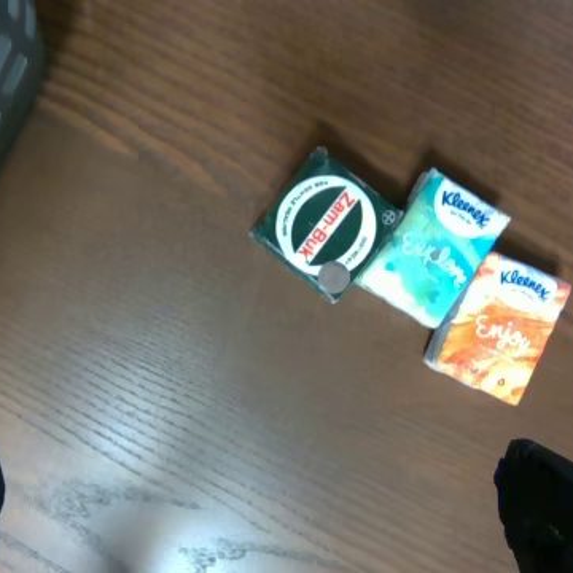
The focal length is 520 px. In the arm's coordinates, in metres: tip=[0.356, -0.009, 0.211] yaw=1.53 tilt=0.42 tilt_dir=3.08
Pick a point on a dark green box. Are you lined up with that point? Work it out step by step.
Dark green box: pixel (327, 225)
Spot straight below the gripper: (238, 331)
Error right in the image ≈ 0.049 m
Error up in the image ≈ 0.062 m
Image right, in the arm's axes = (cos(yaw), sin(yaw)) = (cos(1.53), sin(1.53)) = (0.041, 0.999)
Image up, in the arm's axes = (-sin(yaw), cos(yaw)) = (-0.999, 0.041)
Move = error right * image right + error up * image up = 0.049 * (0.041, 0.999) + 0.062 * (-0.999, 0.041) = (-0.060, 0.051) m
New position = tip + move = (0.356, -0.009) + (-0.060, 0.051) = (0.296, 0.042) m
Length of the move = sqrt((-0.060)^2 + 0.051^2) = 0.079 m
Lined up (within 0.02 m)? 0.079 >= 0.02, so no
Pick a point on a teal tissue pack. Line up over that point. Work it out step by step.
Teal tissue pack: pixel (419, 272)
Spot straight below the gripper: (238, 331)
Error right in the image ≈ 0.098 m
Error up in the image ≈ 0.037 m
Image right, in the arm's axes = (cos(yaw), sin(yaw)) = (cos(1.53), sin(1.53)) = (0.041, 0.999)
Image up, in the arm's axes = (-sin(yaw), cos(yaw)) = (-0.999, 0.041)
Move = error right * image right + error up * image up = 0.098 * (0.041, 0.999) + 0.037 * (-0.999, 0.041) = (-0.033, 0.099) m
New position = tip + move = (0.356, -0.009) + (-0.033, 0.099) = (0.323, 0.090) m
Length of the move = sqrt((-0.033)^2 + 0.099^2) = 0.104 m
Lined up before moving (within 0.02 m)? 0.104 >= 0.02, so no
